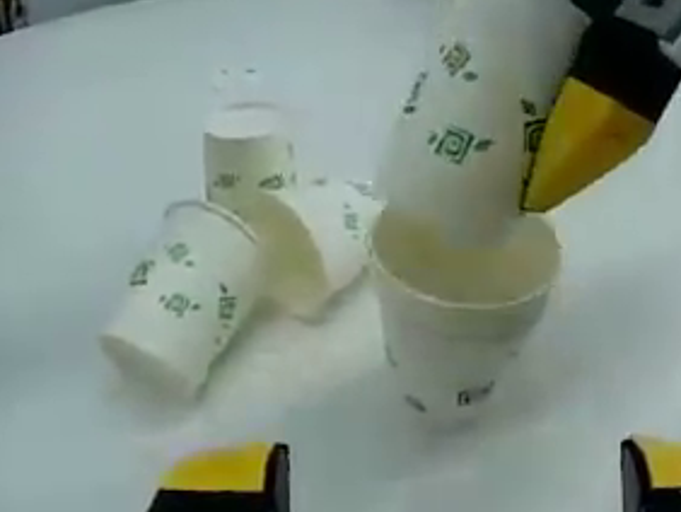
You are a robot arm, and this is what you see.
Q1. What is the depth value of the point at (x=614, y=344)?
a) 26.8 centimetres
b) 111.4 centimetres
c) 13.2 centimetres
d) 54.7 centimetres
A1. a) 26.8 centimetres

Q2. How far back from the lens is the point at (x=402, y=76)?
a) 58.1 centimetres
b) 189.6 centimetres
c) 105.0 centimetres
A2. a) 58.1 centimetres

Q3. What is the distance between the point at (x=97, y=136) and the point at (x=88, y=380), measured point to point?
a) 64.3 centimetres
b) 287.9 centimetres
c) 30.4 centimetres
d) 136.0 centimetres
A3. c) 30.4 centimetres

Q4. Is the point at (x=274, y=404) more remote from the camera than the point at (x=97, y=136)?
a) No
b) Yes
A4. a) No

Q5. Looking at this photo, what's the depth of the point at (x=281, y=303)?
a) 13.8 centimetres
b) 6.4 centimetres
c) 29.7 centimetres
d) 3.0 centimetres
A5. c) 29.7 centimetres

